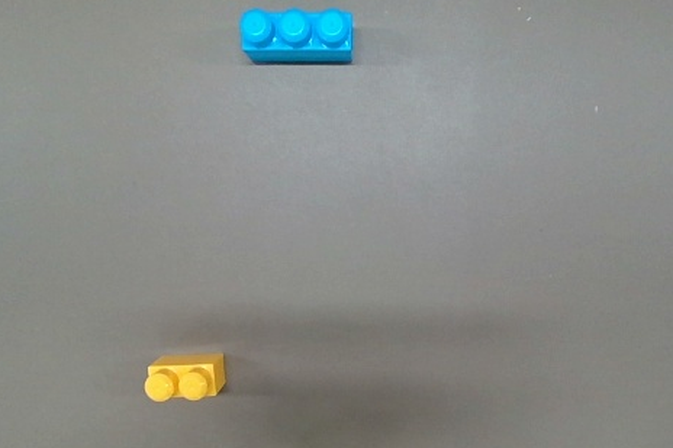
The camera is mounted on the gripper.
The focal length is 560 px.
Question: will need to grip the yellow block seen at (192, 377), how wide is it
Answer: 40 millimeters

